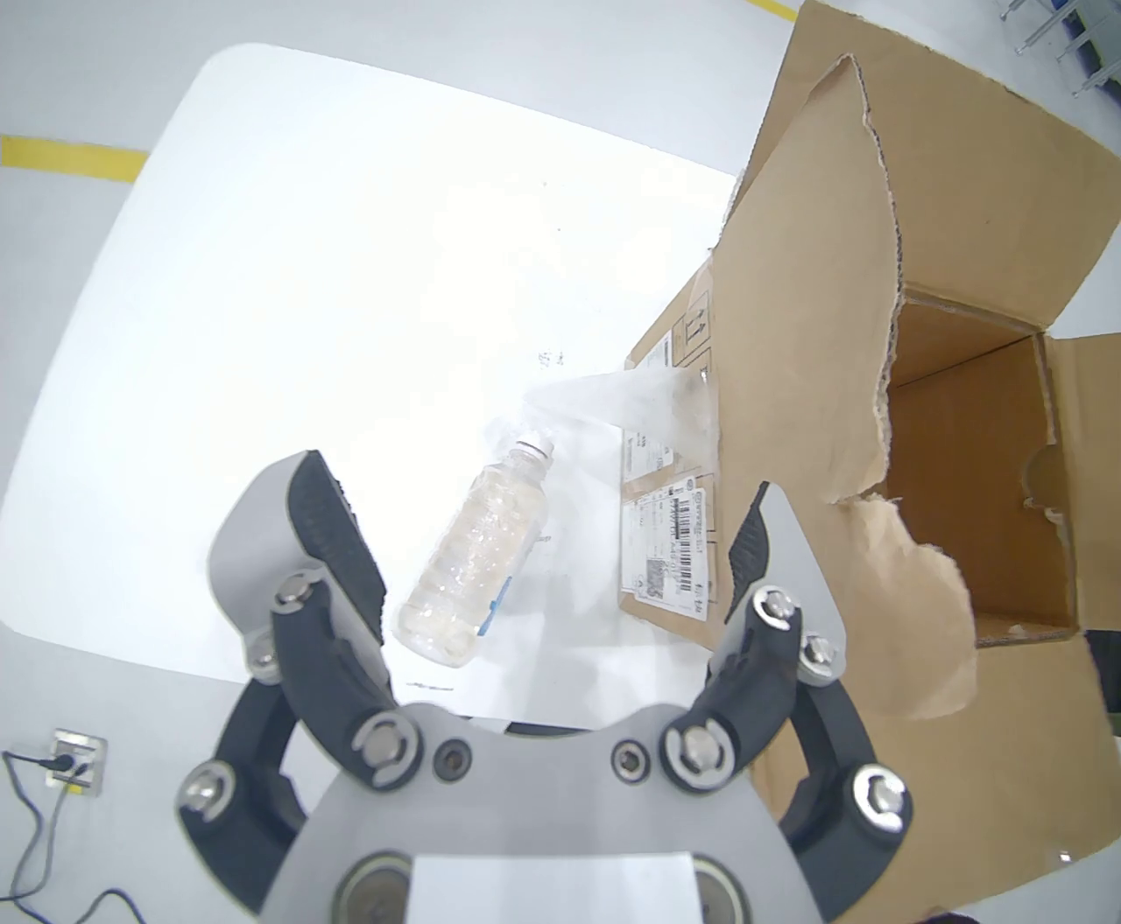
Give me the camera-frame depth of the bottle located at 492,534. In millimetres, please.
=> 320
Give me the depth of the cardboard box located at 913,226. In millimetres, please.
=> 245
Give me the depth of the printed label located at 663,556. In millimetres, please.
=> 282
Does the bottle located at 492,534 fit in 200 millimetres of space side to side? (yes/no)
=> Yes.
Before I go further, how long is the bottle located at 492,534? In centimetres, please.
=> 19.4
